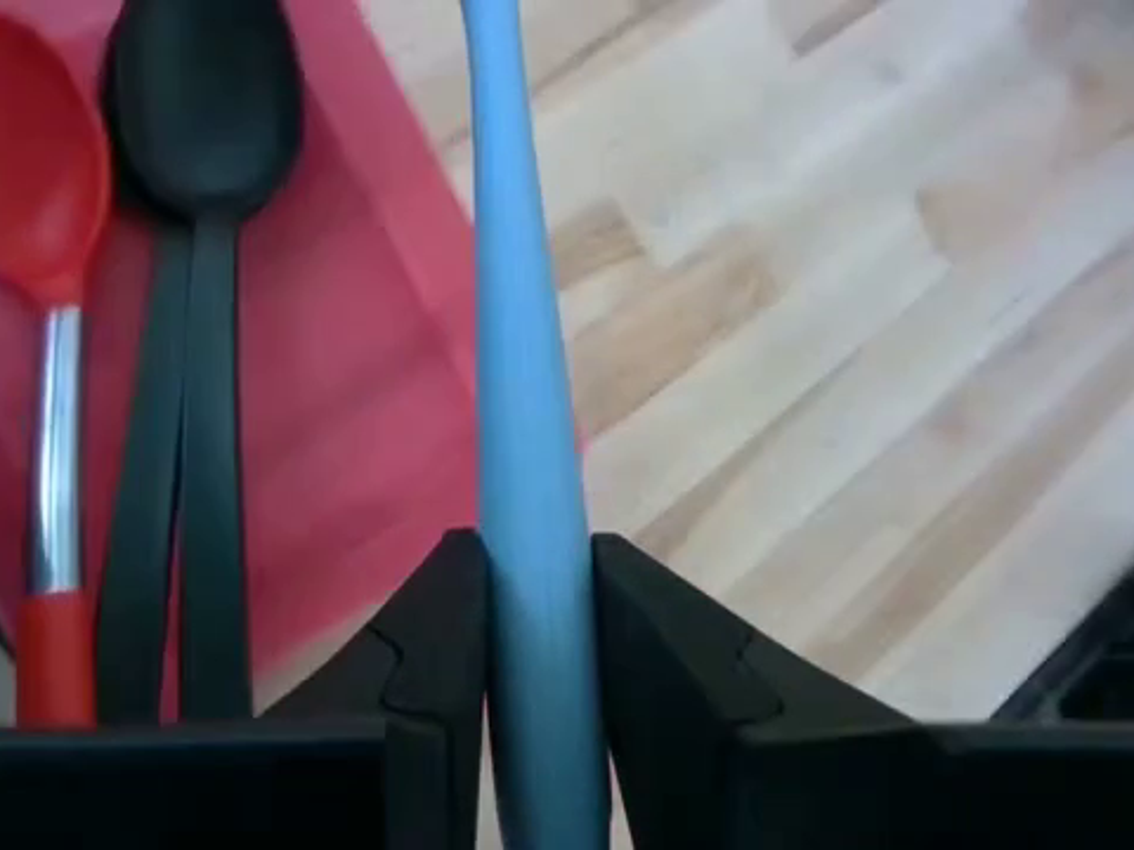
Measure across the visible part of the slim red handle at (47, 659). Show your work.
True span ≈ 2.0 cm
Opposite edges: (17, 659), (90, 659)
Span in the image = 90 − 17 = 73 px
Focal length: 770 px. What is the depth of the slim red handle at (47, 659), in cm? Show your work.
Depth = focal length × true span ÷ span in the image = 770 × 2.0 ÷ 73 = 21.1 cm
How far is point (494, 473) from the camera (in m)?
0.10
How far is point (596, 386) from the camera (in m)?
0.34
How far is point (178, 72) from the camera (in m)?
0.27
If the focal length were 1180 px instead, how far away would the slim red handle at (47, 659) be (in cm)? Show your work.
Depth = focal length × true span ÷ span in the image = 1180 × 2.0 ÷ 73 = 32.3 cm
